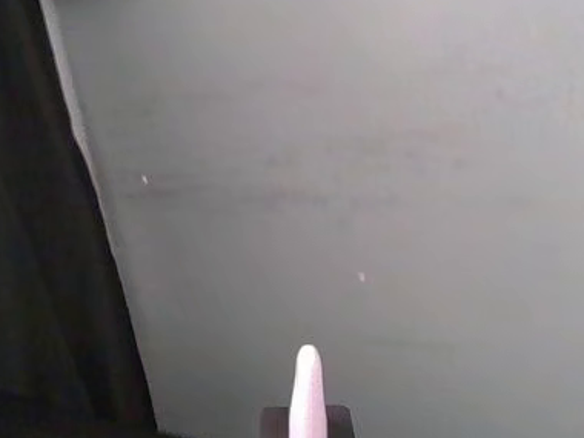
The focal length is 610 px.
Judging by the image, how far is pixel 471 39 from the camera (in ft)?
2.058

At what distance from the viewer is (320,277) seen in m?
0.805

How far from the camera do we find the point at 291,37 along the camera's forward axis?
0.715m

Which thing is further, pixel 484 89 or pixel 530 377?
pixel 530 377

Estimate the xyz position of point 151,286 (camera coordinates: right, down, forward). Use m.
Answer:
(-0.223, 0.107, 0.956)

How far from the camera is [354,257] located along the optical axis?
2.536 feet

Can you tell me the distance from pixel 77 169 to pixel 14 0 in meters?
0.255

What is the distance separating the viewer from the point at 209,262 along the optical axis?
34.85 inches

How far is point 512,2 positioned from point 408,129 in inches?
6.64

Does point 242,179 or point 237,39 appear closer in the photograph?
point 237,39

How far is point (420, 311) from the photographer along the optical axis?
29.72 inches

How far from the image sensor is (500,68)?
0.624 meters

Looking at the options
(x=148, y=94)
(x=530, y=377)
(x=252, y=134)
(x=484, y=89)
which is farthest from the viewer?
(x=148, y=94)

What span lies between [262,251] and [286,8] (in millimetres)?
322

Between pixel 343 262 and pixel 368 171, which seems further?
pixel 343 262

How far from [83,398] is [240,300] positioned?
33.0 cm

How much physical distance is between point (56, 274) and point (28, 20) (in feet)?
1.246

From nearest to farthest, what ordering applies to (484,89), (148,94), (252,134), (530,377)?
(484,89) → (530,377) → (252,134) → (148,94)

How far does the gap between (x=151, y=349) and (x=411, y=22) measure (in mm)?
662

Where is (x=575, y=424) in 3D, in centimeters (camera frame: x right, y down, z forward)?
(32.5, 23.6, 71.4)

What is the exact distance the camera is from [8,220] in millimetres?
884

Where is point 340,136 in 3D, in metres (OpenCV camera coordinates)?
(0.058, -0.100, 0.727)

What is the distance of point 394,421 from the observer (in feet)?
2.710
